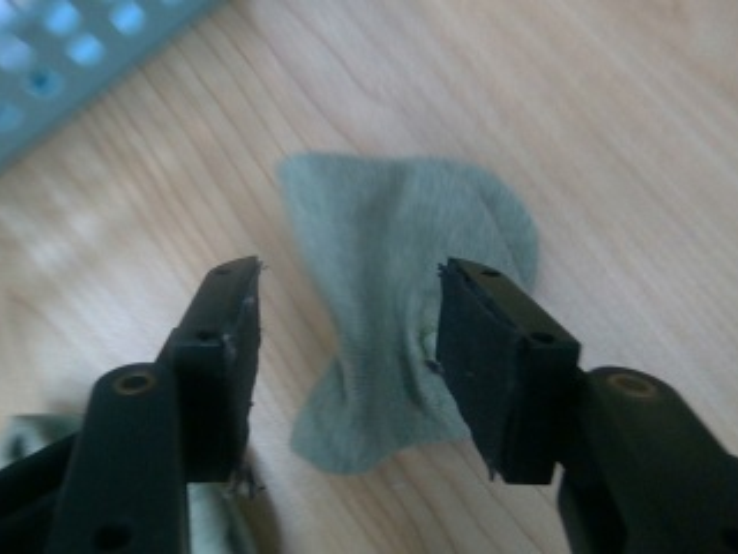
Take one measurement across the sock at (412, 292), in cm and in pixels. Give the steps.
Physical size ≈ 8.1 cm
Opposite edges: (407, 160), (419, 441)
Apparent size = √((419 − 407)² + (441 − 160)²) = 281 px
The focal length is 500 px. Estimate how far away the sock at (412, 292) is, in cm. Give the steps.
Depth = focal length × physical size ÷ apparent size = 500 × 8.1 ÷ 281 = 14.4 cm
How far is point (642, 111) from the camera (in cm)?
15.8
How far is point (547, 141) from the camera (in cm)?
15.7
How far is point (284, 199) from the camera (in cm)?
15.5
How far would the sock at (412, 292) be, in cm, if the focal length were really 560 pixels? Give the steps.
Depth = focal length × physical size ÷ apparent size = 560 × 8.1 ÷ 281 = 16.1 cm
